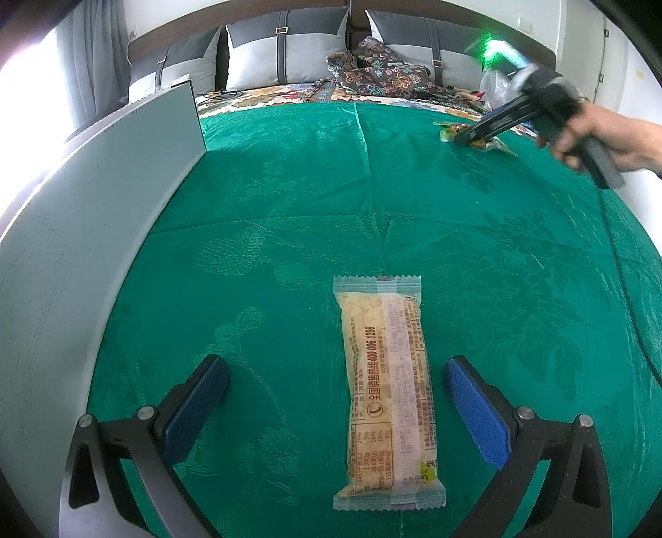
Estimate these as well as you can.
> Point to a green cloth, then give the depth in cm. If something is missing from the image, reply "NOT_FOUND".
(290, 207), 17.3 cm
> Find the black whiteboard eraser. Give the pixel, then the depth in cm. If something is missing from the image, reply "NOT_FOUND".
NOT_FOUND
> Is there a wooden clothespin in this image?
no
> camera to the spot at (499, 351) distance pls
In cm, please. Reply in plain English.
The camera is 10.8 cm from the spot at (499, 351).
